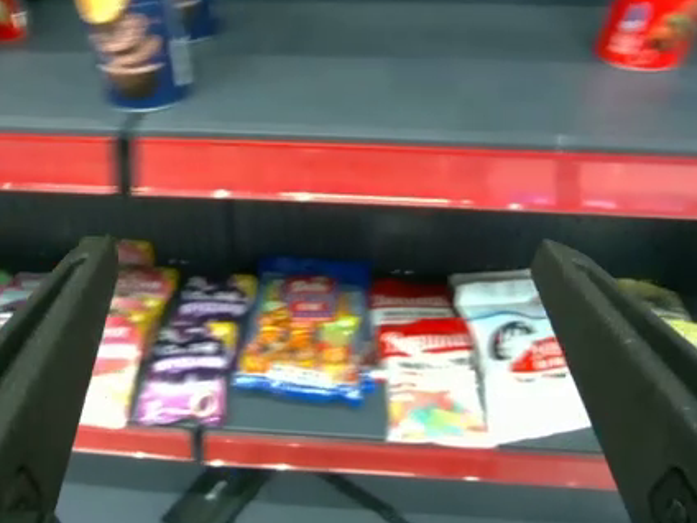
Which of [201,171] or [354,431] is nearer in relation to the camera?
[201,171]

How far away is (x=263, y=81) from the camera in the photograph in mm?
447

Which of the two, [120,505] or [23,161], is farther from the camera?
[120,505]

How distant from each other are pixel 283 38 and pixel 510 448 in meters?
0.537

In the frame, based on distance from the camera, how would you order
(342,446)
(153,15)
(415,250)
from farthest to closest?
1. (415,250)
2. (342,446)
3. (153,15)

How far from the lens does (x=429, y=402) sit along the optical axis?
0.691 metres

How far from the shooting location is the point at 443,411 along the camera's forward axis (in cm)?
68.7

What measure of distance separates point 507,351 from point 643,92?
0.372 metres

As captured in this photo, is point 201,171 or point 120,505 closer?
point 201,171

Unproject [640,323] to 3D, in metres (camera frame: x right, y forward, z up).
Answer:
(0.054, 0.107, -0.012)

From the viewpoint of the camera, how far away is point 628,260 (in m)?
0.868

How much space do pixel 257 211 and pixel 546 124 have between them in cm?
47.6

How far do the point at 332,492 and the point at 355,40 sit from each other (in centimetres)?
80.9

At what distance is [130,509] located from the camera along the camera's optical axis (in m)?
0.947

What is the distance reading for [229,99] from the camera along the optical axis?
16.44 inches

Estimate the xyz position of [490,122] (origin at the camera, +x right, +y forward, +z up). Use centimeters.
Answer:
(10.1, 40.8, 10.0)

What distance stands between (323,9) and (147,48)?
270mm

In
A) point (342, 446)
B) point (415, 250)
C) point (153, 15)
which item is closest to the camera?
point (153, 15)

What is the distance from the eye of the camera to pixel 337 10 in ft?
1.915

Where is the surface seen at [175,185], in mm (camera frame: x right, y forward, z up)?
(-126, 385, 55)

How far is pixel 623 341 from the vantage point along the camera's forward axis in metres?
0.101

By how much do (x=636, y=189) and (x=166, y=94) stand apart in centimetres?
34.0

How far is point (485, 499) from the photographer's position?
1032 millimetres
